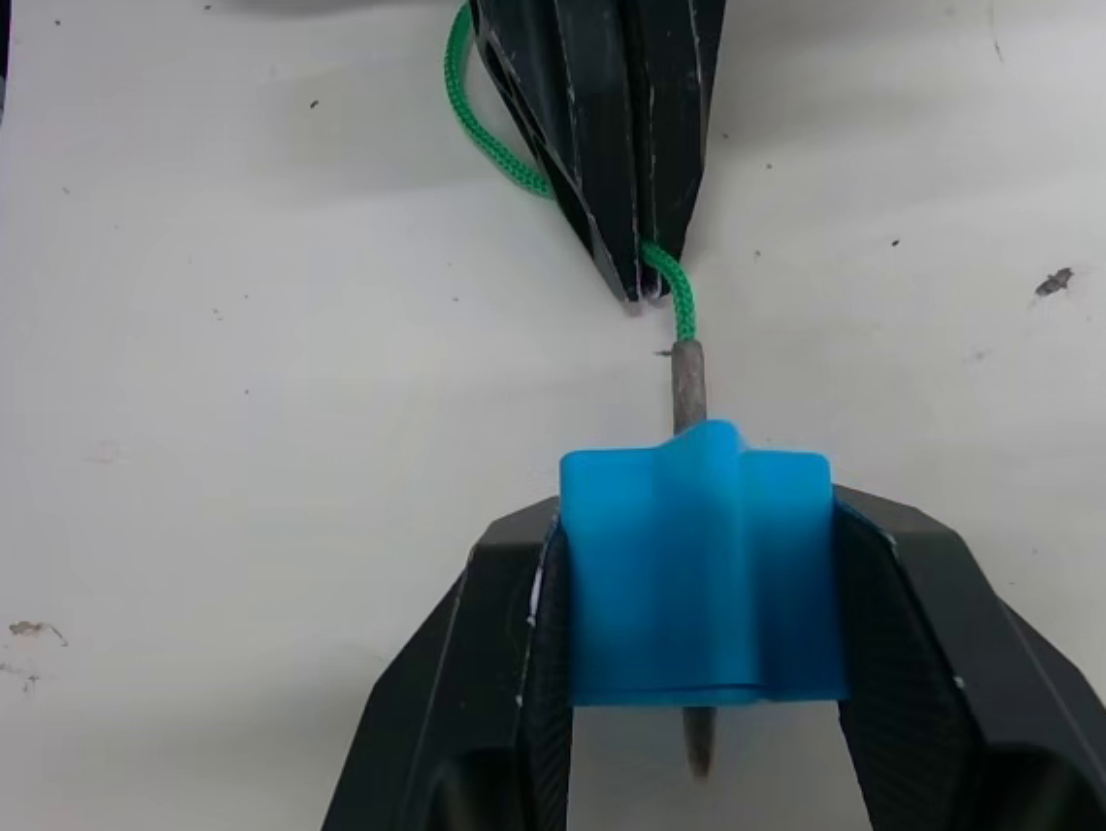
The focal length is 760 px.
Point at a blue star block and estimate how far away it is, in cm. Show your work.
Location: (705, 573)
Opposite edges: (691, 427), (711, 708)
Size in pixels = √((711 - 691)² + (708 - 427)²) = 282 px
Actual size ≈ 2.9 cm
Depth = focal length × actual size / size in pixels = 760 × 2.9 / 282 = 7.8 cm
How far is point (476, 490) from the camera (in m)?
0.11
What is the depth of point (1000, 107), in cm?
12.6
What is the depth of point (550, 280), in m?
0.12
